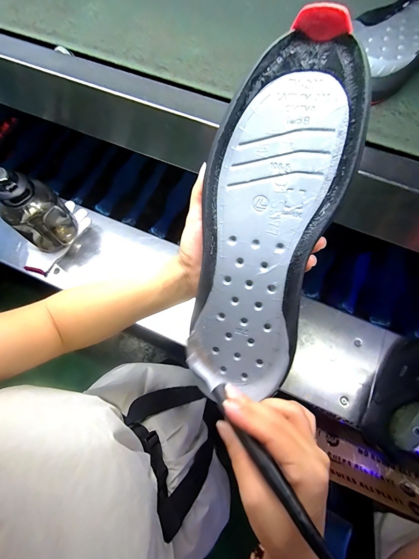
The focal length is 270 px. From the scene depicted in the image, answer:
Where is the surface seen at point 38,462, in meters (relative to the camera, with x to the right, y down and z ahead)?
(-0.107, 0.115, 0.166)

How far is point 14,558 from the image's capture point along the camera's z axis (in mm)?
128

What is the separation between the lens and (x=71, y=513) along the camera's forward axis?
159 millimetres

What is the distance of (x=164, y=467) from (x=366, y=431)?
444mm

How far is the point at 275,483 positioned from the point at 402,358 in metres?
0.550

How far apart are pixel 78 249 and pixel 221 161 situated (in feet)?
1.826

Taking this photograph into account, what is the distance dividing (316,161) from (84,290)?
25.8 centimetres

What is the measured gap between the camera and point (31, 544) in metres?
0.135

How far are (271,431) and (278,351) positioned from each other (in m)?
0.073

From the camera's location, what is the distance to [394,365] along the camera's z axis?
1.939 ft

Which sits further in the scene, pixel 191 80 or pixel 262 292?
pixel 191 80

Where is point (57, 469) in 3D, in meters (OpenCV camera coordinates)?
(-0.098, 0.122, 0.170)

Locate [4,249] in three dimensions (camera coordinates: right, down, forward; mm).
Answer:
(-498, -71, 648)

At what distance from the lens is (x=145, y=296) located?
0.286 metres

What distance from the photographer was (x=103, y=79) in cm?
32.7

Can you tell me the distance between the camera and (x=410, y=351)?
58.5 centimetres

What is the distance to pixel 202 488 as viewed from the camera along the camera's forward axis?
0.382m

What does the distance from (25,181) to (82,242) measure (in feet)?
0.637

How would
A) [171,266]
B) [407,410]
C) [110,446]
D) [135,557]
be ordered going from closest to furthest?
[135,557] < [110,446] < [171,266] < [407,410]

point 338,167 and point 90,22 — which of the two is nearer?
point 338,167

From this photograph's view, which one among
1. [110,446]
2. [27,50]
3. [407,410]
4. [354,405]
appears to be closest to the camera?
[110,446]

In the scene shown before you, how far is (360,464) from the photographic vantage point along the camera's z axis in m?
0.667

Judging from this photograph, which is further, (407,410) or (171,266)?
(407,410)
